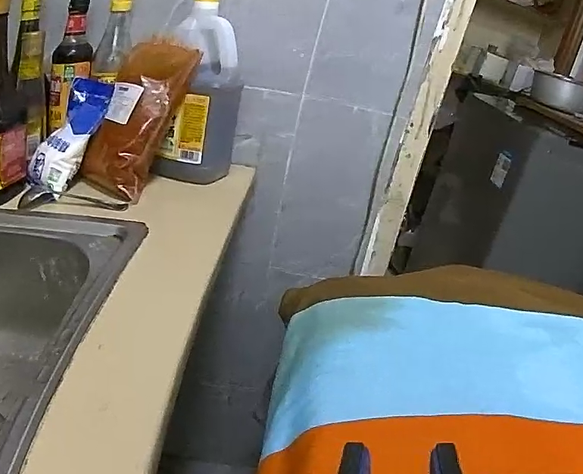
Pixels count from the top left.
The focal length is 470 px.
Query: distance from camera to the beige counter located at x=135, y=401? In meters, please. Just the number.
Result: 0.296
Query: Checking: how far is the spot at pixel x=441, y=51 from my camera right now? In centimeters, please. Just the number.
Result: 62.6
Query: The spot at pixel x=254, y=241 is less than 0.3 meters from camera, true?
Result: no
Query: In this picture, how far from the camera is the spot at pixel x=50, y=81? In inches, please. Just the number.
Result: 23.5
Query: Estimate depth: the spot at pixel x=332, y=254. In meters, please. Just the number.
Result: 0.781
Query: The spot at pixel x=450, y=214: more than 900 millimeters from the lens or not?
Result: yes
